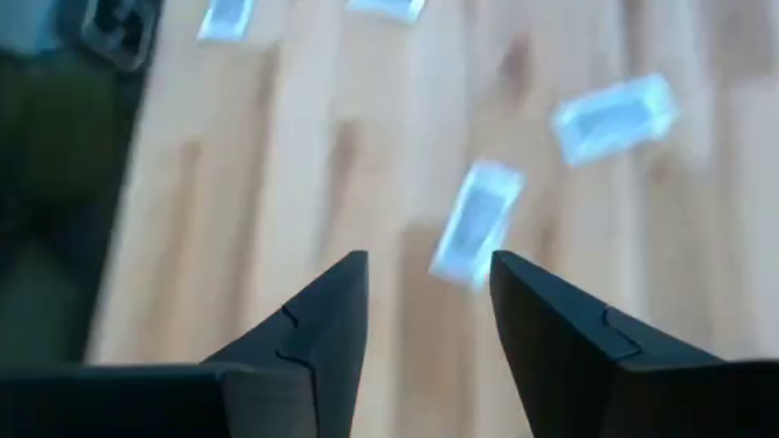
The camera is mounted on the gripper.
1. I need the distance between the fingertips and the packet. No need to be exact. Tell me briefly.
15 centimeters, roughly.
